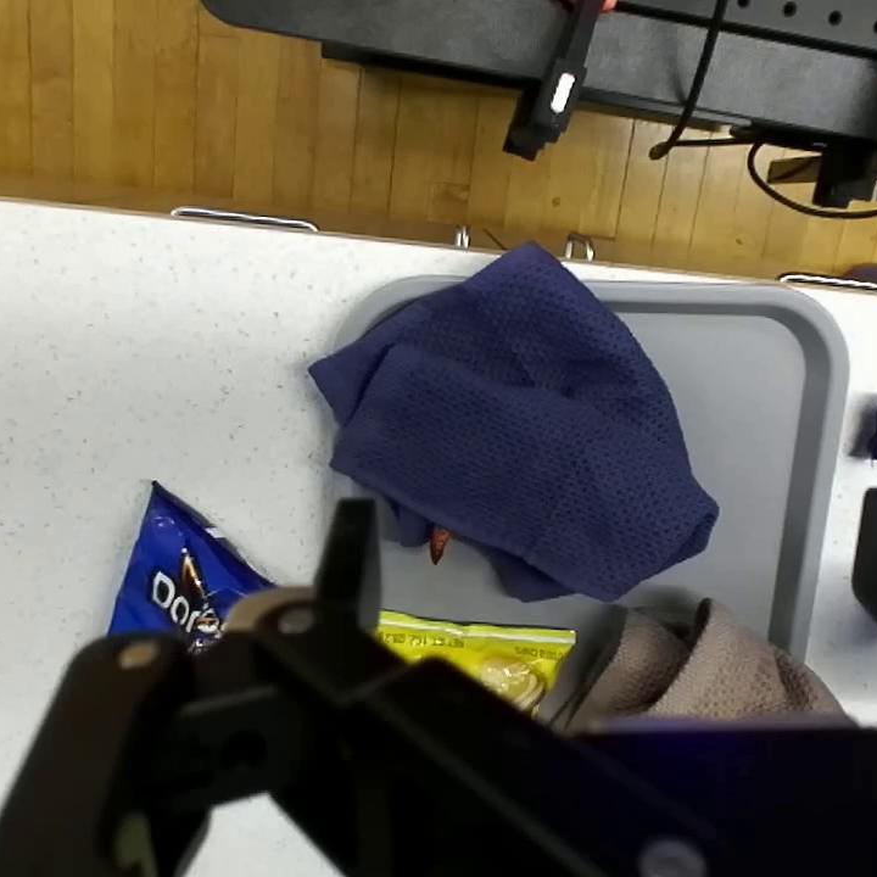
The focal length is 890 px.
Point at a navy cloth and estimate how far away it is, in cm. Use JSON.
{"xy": [495, 394], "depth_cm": 49.2}
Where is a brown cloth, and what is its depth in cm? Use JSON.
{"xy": [727, 677], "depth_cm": 50.7}
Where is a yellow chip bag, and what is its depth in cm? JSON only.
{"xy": [510, 655], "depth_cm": 55.7}
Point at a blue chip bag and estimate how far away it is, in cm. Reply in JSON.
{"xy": [191, 576], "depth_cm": 51.0}
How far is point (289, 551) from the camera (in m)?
0.561
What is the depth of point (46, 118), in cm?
130.1
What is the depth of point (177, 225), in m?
0.503
